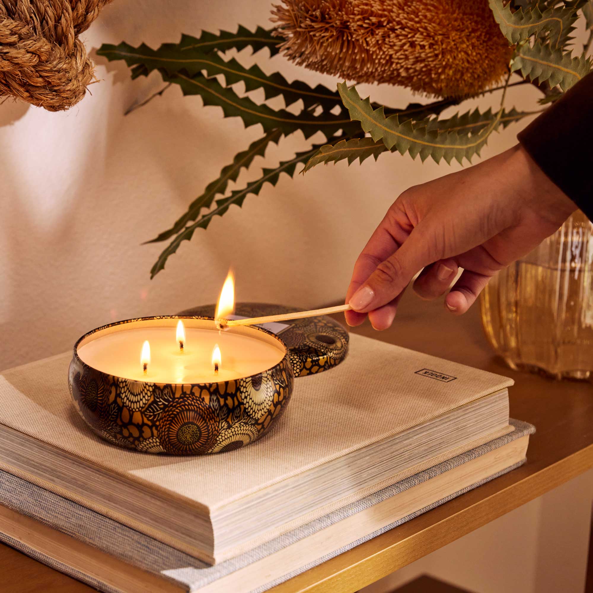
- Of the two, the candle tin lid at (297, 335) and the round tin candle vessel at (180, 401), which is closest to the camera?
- The round tin candle vessel is nearer.
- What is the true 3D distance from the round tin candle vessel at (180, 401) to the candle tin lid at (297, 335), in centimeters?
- It's about 20.9 cm.
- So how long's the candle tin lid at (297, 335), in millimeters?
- Estimated 112 mm.
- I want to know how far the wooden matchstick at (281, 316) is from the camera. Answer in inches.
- Around 23.8 in.
